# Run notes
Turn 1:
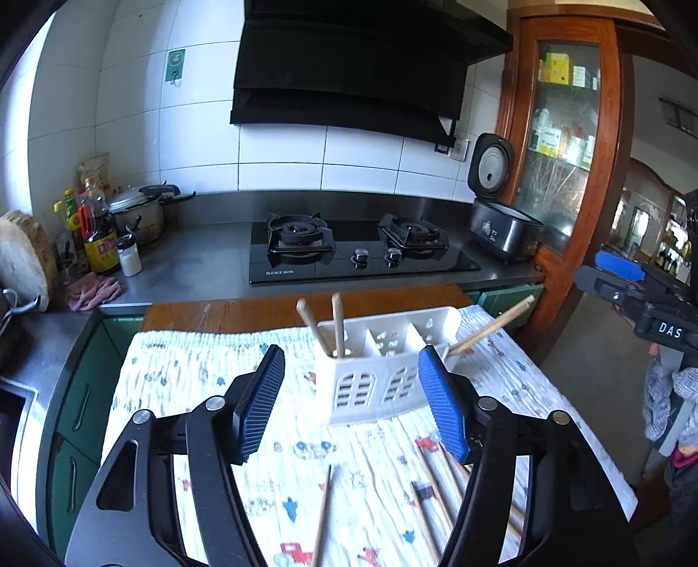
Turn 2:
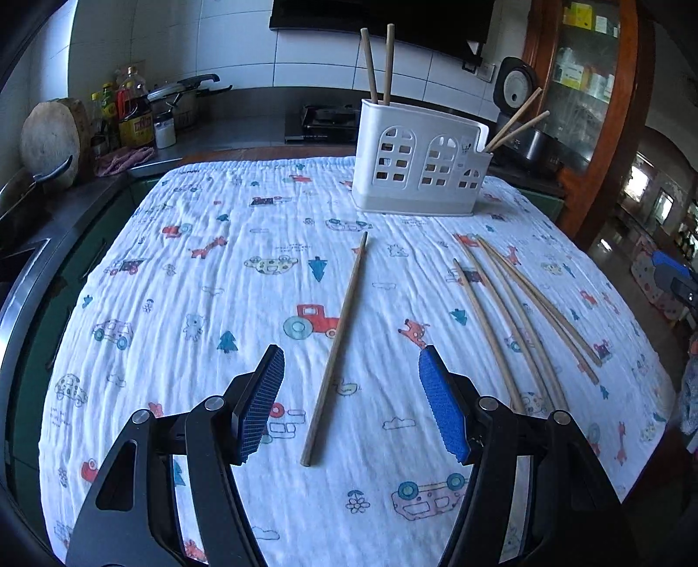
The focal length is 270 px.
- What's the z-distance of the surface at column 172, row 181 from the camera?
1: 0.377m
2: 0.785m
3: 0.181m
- 1: 0.377m
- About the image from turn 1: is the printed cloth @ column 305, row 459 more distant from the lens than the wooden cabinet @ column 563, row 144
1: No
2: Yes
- 1: No
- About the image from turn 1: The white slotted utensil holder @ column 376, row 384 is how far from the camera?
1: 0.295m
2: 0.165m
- 1: 0.295m
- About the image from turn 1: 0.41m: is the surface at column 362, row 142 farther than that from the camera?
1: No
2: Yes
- 2: Yes
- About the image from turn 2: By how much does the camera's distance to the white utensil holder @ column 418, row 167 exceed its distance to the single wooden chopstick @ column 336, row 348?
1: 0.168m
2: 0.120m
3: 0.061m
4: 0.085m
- 2: 0.120m
